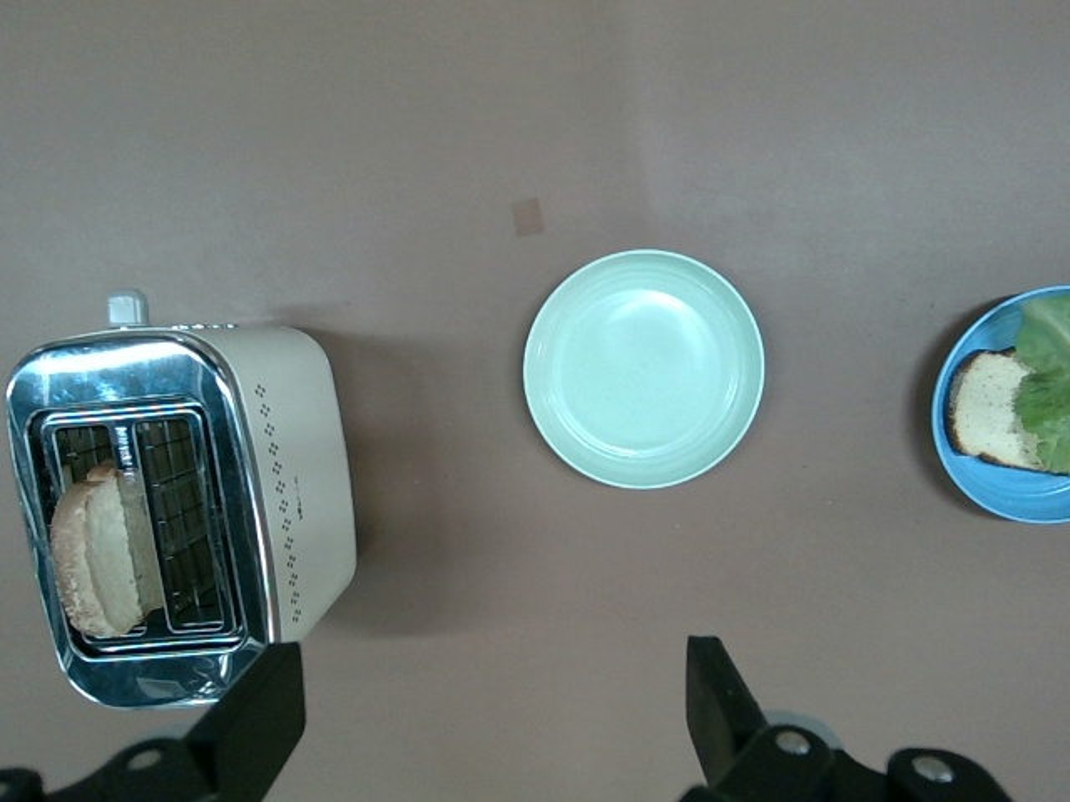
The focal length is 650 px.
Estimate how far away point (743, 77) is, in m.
0.524
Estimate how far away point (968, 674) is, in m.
0.586
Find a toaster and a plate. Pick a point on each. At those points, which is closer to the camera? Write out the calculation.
Toaster: at (213, 416), depth: about 39.3 cm
Plate: at (644, 358), depth: about 55.1 cm
Comparison: 39.3 < 55.1
Closer to the camera: toaster
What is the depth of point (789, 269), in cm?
54.3
